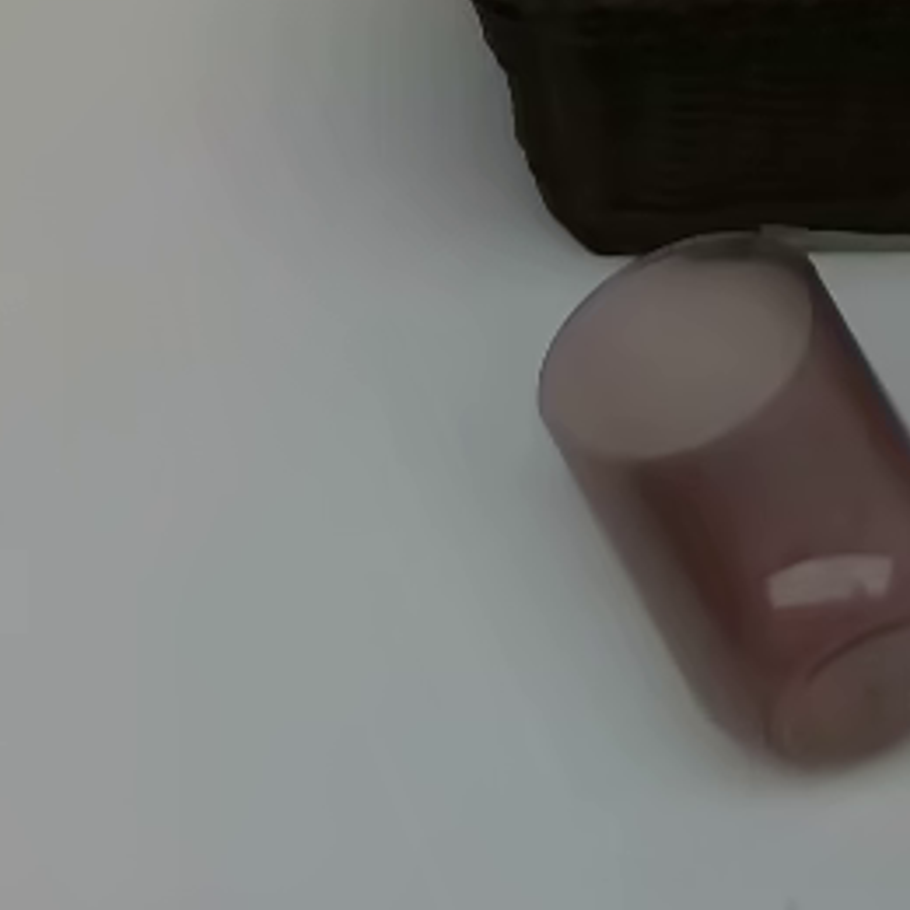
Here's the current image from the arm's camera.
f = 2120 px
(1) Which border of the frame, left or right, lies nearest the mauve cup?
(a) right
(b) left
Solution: (a)
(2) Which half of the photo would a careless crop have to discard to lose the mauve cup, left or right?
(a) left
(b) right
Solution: (b)
